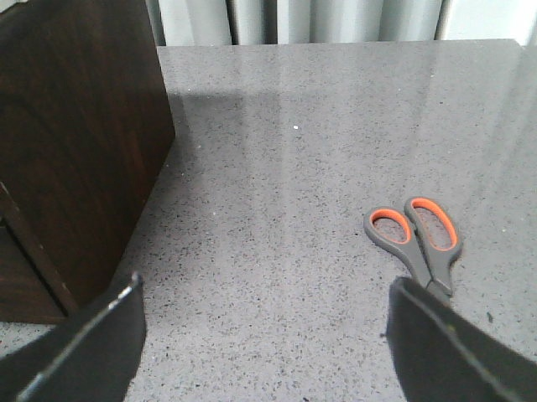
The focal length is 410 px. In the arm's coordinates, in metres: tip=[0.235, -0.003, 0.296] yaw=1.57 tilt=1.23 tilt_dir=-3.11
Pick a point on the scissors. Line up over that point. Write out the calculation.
Scissors: at (428, 261)
Where the gripper would land: below the picture
Offset right in the picture: about 0.113 m
Offset up in the picture: about 0.146 m
Picture right, in the arm's axes = (cos(yaw), sin(yaw)) = (cos(1.57), sin(1.57)) = (0.001, 1.000)
Picture up, in the arm's axes = (-sin(yaw), cos(yaw)) = (-1.000, 0.001)
Move = offset right * picture right + offset up * picture up = 0.113 * (0.001, 1.000) + 0.146 * (-1.000, 0.001) = (-0.146, 0.113) m
New position = tip + move = (0.235, -0.003) + (-0.146, 0.113) = (0.089, 0.110) m
Length of the move = sqrt((-0.146)^2 + 0.113^2) = 0.185 m
Lined up to begin with (within 0.02 m)? 0.185 >= 0.02, so no
